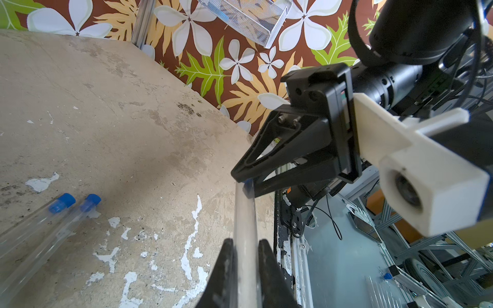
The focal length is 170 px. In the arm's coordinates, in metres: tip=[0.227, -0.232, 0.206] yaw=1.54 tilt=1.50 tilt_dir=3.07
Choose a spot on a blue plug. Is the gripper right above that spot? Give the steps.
Blue plug: pixel (63, 202)
Spot straight below the gripper: (245, 249)
Error right in the image: about -0.154 m
Error up in the image: about 0.094 m
Image right, in the arm's axes = (cos(yaw), sin(yaw)) = (cos(1.54), sin(1.54)) = (0.031, 1.000)
Image up, in the arm's axes = (-sin(yaw), cos(yaw)) = (-1.000, 0.031)
Move = error right * image right + error up * image up = -0.154 * (0.031, 1.000) + 0.094 * (-1.000, 0.031) = (-0.099, -0.151) m
Goal = tip + move = (0.227, -0.232) + (-0.099, -0.151) = (0.128, -0.383) m
Length of the move = sqrt((-0.099)^2 + (-0.151)^2) = 0.181 m
Lined up (within 0.02 m)? 0.181 >= 0.02, so no
